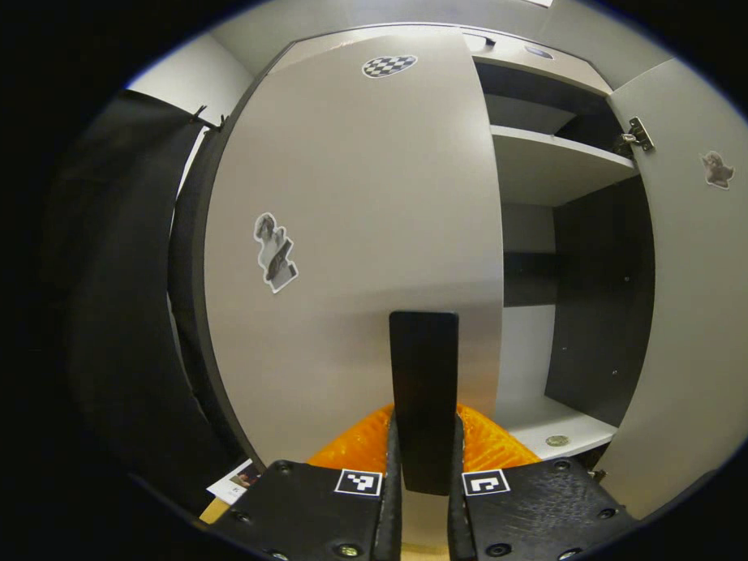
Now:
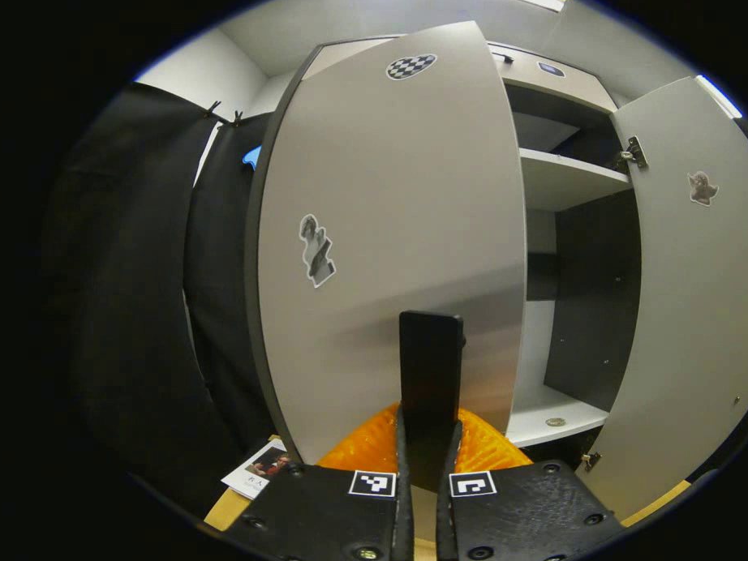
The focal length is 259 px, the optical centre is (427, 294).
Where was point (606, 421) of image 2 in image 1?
[614, 437]
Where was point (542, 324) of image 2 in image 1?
[538, 332]
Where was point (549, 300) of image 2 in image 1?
[548, 304]
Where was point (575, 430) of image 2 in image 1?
[579, 449]
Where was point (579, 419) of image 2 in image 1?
[584, 436]
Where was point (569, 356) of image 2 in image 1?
[572, 365]
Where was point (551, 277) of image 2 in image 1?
[549, 279]
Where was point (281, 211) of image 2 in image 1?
[231, 206]
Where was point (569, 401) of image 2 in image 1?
[573, 415]
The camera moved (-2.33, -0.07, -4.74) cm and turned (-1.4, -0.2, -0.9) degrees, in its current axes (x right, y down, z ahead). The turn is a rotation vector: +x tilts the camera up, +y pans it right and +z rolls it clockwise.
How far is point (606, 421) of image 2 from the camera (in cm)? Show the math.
Match in image 1: (614, 437)
Lens distortion: too large to triangulate
Estimated depth: about 28.9 cm
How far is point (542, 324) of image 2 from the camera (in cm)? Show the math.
Match in image 1: (538, 332)
Lens distortion: too large to triangulate
Estimated depth: about 52.0 cm
